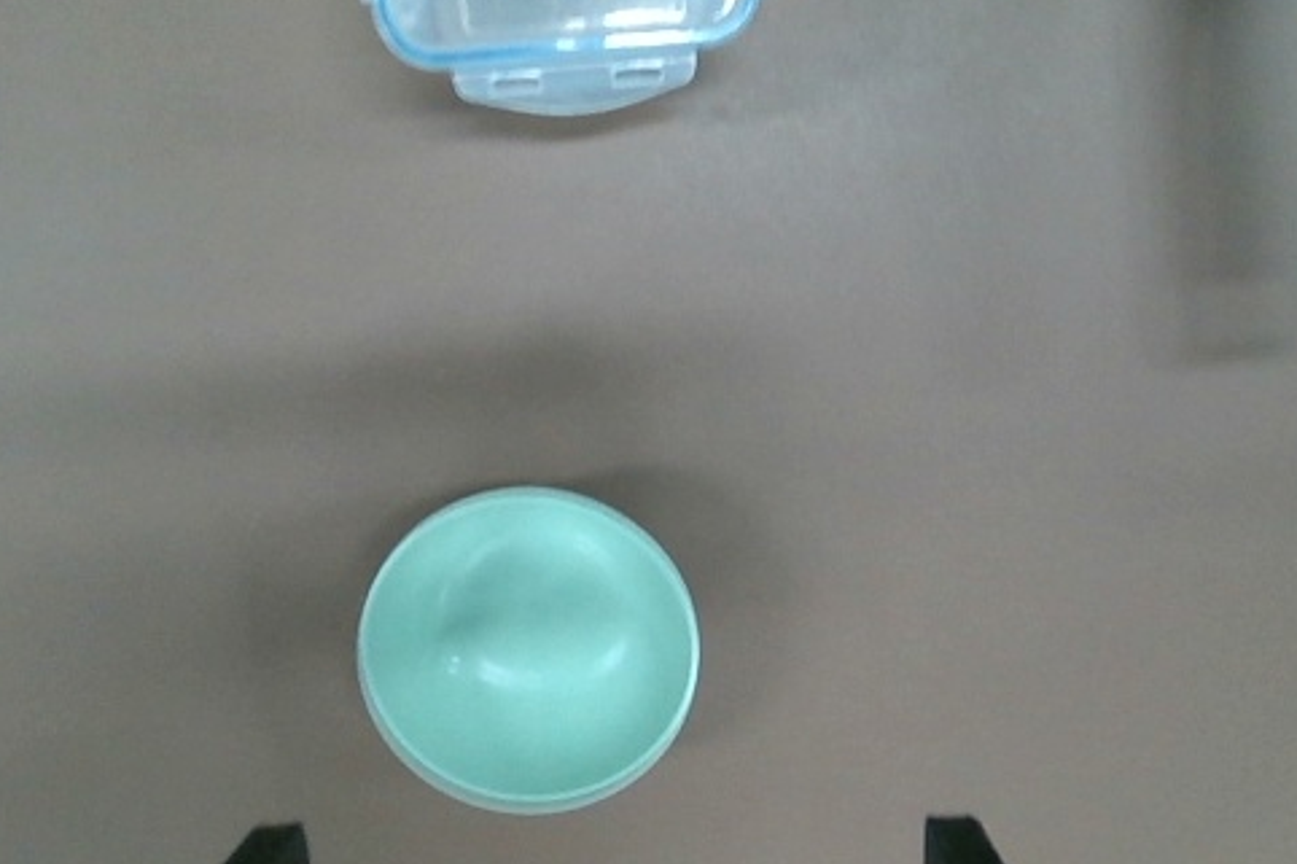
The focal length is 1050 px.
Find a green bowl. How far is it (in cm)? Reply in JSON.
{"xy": [528, 631], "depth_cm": 45.4}
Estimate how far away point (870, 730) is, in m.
0.472
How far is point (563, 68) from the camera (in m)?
0.344
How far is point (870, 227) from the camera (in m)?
0.424
